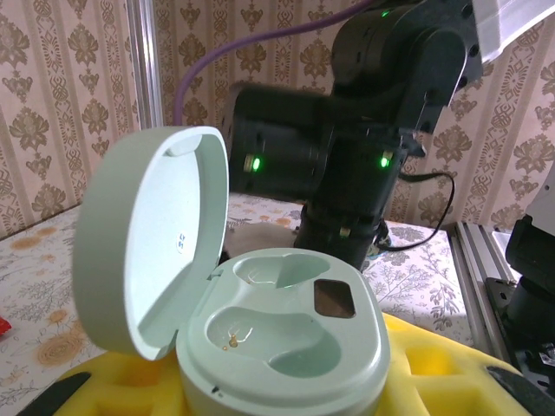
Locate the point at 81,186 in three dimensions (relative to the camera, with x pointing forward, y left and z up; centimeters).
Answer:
(69.3, 41.1, 4.5)

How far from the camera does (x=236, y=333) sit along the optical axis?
2.49 inches

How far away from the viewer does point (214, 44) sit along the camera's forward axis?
0.70 meters

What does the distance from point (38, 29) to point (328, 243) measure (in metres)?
0.63

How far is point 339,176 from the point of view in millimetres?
223

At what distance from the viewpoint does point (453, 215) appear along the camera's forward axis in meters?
0.69

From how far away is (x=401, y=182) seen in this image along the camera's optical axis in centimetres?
70.5

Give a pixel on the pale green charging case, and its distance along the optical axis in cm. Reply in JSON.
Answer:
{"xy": [290, 339], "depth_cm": 6.3}

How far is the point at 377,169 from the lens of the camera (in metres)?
0.22

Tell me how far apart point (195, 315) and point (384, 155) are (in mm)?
176

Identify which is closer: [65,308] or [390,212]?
[65,308]

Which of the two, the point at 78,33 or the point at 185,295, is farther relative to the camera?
the point at 78,33

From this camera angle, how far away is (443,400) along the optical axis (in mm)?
55

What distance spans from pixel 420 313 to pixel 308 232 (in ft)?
0.91

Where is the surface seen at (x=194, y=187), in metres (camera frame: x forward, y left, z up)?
(0.087, 0.022, 0.005)

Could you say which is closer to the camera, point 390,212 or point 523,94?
point 523,94

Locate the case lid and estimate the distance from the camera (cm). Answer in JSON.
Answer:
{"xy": [152, 238], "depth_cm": 6.7}

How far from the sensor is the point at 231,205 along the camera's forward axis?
70.8 cm

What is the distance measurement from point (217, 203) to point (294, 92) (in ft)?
0.40
